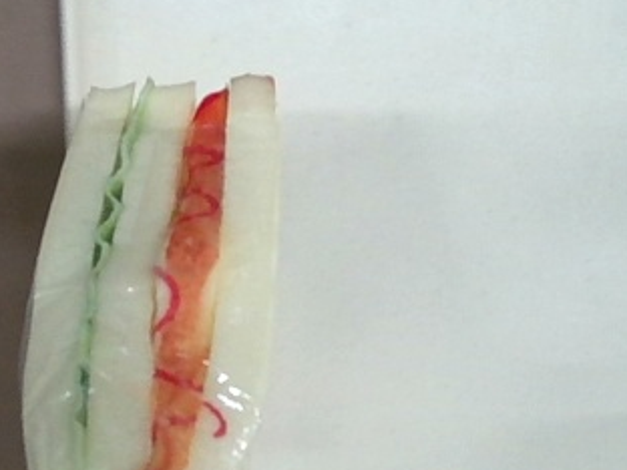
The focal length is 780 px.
the tray at (557, 195) observed depth - 0.296 m
the sandwich at (155, 346) observed depth - 0.134 m
point (95, 312) observed depth - 0.138 m
